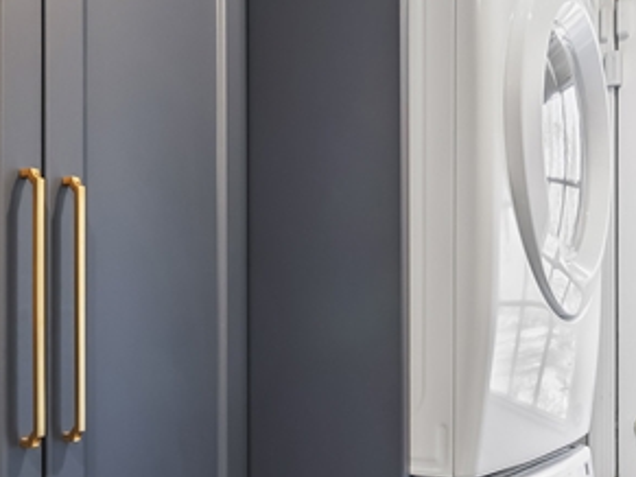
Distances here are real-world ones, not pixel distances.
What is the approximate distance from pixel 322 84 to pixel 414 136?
0.15 m

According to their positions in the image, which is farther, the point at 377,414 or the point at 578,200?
the point at 578,200

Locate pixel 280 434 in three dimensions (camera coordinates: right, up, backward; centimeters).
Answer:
(-6, -28, -121)

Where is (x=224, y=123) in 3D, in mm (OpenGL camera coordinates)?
(-135, 159, -1229)

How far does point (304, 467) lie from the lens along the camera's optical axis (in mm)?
1192

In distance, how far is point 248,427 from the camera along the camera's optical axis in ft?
4.06

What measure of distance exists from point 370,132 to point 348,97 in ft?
0.20

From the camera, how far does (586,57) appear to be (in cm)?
155

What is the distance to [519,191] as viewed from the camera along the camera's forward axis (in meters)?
1.20

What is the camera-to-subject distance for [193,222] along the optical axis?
1146 millimetres

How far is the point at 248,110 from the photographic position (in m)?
1.28

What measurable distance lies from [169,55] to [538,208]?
1.82 ft

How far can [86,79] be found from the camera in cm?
98

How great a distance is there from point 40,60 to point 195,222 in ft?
1.03

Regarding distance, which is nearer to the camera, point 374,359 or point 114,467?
point 114,467

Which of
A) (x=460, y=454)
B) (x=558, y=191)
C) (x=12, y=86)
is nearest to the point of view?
(x=12, y=86)

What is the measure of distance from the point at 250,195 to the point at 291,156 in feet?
0.28

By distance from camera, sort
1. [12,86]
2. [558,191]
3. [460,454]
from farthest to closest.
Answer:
[558,191] → [460,454] → [12,86]

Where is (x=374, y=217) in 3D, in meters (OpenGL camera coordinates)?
(0.07, 0.03, -1.17)

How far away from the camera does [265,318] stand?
124cm

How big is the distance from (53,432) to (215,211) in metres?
0.41

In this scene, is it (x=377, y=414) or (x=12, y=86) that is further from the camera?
(x=377, y=414)

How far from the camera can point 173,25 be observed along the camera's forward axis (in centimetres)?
114
